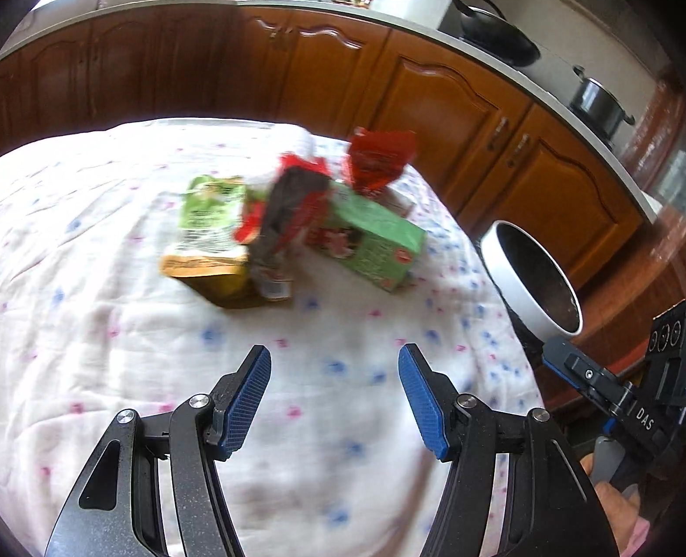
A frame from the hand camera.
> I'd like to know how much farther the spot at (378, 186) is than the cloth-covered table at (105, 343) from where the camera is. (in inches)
3.7 inches
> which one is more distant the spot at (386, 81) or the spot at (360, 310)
the spot at (386, 81)
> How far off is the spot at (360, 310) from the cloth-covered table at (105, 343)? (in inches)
6.8 inches
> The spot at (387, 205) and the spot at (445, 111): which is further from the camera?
the spot at (445, 111)
